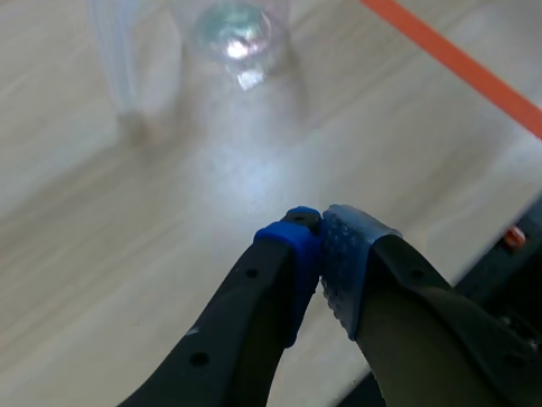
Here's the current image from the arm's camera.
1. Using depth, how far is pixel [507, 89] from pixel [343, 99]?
113 millimeters
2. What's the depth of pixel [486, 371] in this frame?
63 millimeters
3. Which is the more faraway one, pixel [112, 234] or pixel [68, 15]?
pixel [68, 15]
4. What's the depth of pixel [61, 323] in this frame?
234 millimeters
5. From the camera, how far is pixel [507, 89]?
291 millimeters
